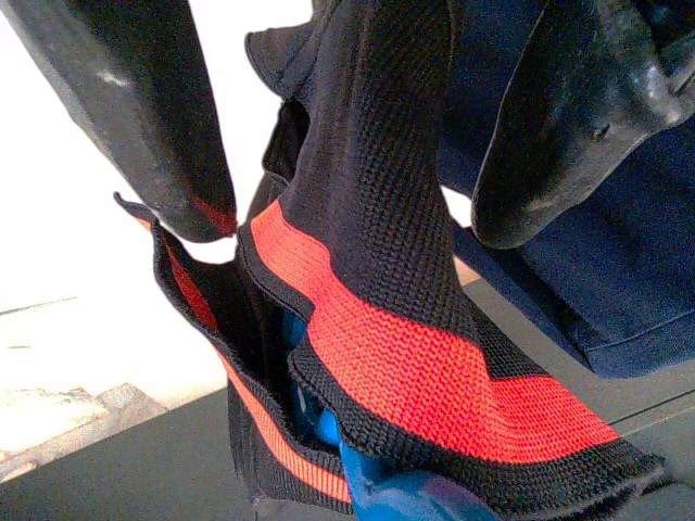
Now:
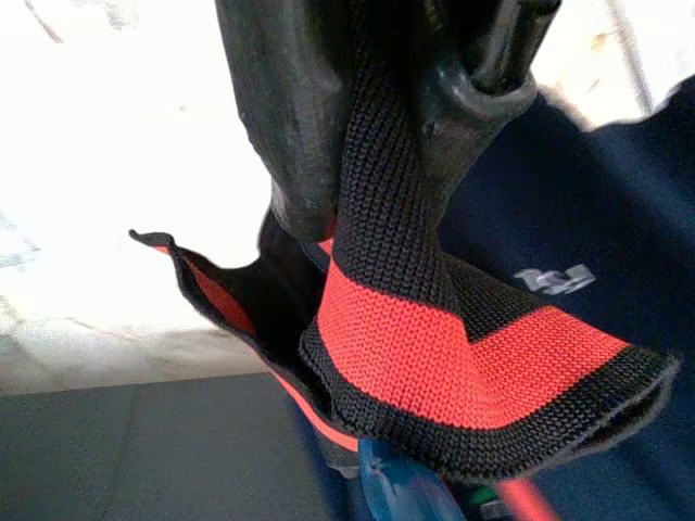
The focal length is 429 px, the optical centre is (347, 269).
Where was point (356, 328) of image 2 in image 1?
moved
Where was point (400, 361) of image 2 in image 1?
moved
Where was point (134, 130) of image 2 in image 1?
hidden
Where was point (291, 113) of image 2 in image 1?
moved
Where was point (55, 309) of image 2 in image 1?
[155, 333]
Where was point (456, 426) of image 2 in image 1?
moved
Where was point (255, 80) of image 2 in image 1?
on the gripper
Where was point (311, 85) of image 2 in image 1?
moved
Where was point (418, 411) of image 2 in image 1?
moved
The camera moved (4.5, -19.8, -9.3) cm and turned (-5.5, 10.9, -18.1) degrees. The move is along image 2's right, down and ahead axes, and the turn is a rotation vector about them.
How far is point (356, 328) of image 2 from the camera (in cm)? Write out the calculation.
Same point in image 1: it moved, so can't triangulate
Depth by eye ≈ 6.5 cm
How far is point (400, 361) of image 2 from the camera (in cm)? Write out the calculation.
Same point in image 1: it moved, so can't triangulate
Depth by eye ≈ 6.4 cm
